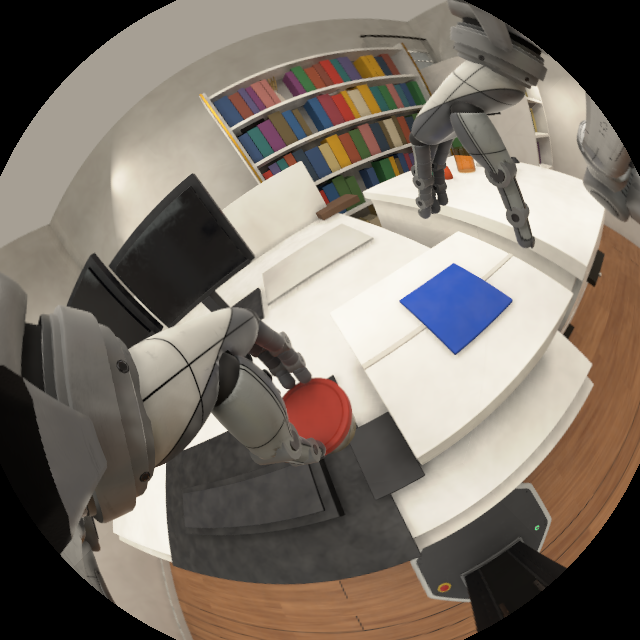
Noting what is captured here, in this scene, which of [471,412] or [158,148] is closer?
[471,412]

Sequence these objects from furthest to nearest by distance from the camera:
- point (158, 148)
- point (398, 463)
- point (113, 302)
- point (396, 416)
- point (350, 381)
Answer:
point (158, 148)
point (113, 302)
point (350, 381)
point (398, 463)
point (396, 416)

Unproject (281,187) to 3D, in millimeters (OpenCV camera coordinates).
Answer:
(-257, -884, 1204)

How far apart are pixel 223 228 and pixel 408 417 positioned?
2.632ft

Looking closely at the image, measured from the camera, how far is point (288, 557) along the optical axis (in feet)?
0.717

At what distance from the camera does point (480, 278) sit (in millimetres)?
260

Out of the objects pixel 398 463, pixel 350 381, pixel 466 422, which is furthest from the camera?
pixel 350 381

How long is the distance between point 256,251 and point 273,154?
0.839 meters

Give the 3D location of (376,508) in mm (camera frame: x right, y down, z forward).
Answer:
(96, 321, 249)

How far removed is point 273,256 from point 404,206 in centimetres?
85.2

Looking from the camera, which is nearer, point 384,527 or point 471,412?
point 471,412

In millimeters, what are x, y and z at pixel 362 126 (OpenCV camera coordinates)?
(387, -1763, 1325)

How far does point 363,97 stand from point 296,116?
0.695 metres

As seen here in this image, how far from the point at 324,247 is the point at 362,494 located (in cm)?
95.6

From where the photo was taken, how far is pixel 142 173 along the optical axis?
1.310 metres

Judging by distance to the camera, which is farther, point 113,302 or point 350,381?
point 113,302

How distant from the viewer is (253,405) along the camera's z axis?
0.079 meters

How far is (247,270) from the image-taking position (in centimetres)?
136.5

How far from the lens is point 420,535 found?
20.1cm

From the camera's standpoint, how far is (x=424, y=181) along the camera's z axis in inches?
6.30

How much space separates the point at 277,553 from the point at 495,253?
0.717 m

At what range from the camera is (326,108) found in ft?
3.814

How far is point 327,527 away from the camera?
25.2cm
